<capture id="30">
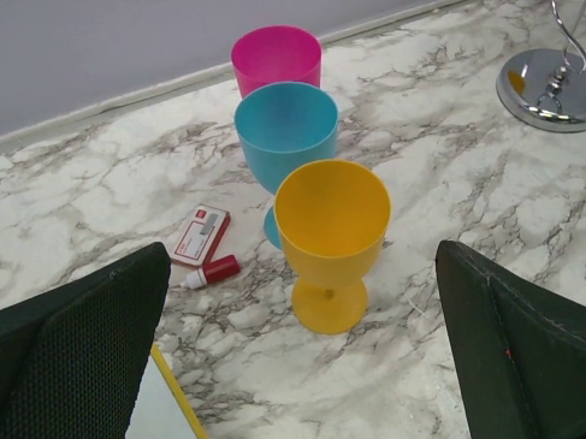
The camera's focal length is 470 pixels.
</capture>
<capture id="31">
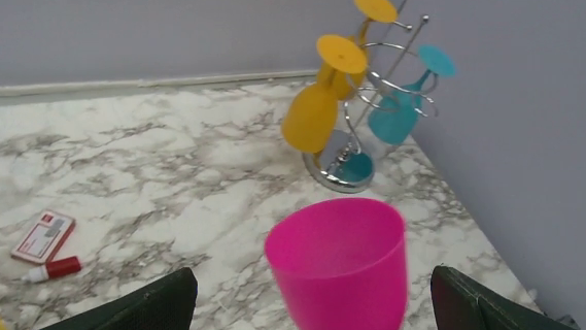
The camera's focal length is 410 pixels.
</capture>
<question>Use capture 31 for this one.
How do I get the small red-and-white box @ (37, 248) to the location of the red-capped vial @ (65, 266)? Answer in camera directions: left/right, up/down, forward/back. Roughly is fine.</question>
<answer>3 centimetres right; 2 centimetres down; 0 centimetres forward</answer>
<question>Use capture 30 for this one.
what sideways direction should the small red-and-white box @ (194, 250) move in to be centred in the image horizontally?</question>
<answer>right</answer>
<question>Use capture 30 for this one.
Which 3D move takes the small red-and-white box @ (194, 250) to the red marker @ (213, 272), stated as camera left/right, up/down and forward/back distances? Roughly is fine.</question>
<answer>2 centimetres right; 2 centimetres down; 2 centimetres back</answer>
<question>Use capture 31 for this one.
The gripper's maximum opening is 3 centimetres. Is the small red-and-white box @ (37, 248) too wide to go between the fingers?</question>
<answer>yep</answer>
